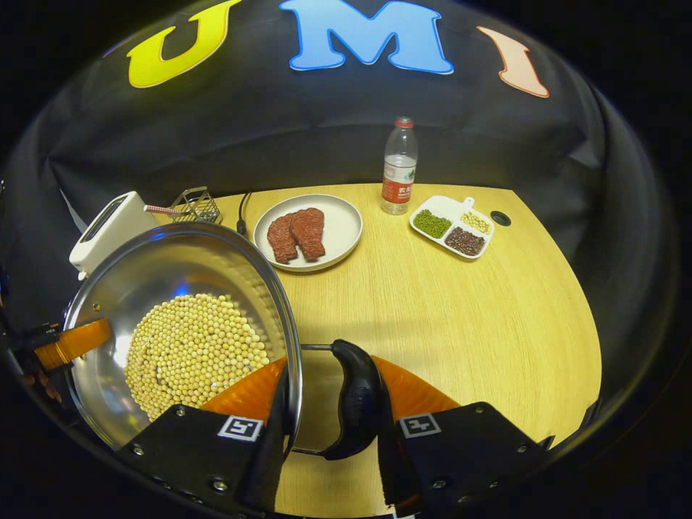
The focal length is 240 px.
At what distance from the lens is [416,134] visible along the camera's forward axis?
434mm

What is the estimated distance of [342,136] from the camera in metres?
0.448

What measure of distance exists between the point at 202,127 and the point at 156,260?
0.413m

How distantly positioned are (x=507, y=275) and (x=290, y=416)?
41.2cm

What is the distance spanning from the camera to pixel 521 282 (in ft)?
1.071

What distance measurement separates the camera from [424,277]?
0.359 m

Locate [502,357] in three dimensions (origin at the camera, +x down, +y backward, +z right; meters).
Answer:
(0.154, -0.246, 0.228)

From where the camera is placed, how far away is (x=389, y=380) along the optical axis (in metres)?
0.099

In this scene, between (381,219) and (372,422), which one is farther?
(381,219)

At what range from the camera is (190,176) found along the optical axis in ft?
1.530

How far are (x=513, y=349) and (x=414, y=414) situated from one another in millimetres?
297

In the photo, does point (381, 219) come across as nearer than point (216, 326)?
No

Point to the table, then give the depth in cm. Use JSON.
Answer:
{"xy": [476, 324], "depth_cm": 28.9}

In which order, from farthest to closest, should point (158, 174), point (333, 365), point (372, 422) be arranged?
1. point (158, 174)
2. point (333, 365)
3. point (372, 422)

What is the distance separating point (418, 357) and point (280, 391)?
0.234 m

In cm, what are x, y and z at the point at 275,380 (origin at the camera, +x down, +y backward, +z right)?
(6.9, -9.8, -3.4)

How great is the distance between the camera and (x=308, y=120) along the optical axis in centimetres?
40.7

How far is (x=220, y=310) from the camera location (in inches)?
7.26
